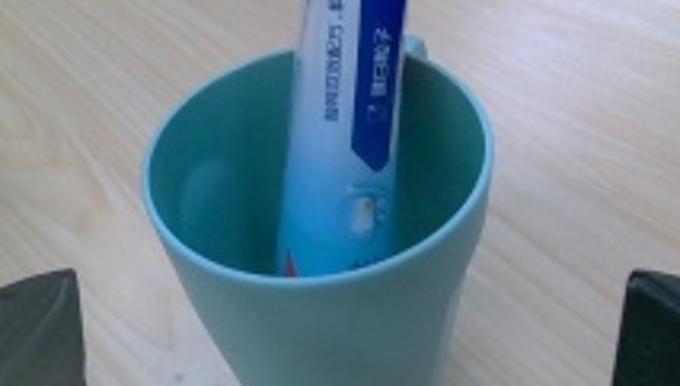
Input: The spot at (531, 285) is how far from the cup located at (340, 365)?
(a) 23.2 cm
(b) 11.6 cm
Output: (b)
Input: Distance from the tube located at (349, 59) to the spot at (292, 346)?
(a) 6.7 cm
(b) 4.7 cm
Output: (a)
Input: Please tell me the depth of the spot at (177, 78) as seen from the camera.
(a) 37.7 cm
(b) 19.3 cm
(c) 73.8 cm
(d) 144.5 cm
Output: (a)
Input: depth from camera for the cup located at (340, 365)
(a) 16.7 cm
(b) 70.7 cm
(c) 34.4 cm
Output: (a)
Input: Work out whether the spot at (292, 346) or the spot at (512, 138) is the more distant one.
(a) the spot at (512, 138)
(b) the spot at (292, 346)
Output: (a)
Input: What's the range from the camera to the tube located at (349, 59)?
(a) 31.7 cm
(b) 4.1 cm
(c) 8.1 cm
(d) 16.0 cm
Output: (d)
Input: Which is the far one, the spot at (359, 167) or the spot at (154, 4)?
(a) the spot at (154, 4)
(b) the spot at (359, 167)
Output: (a)
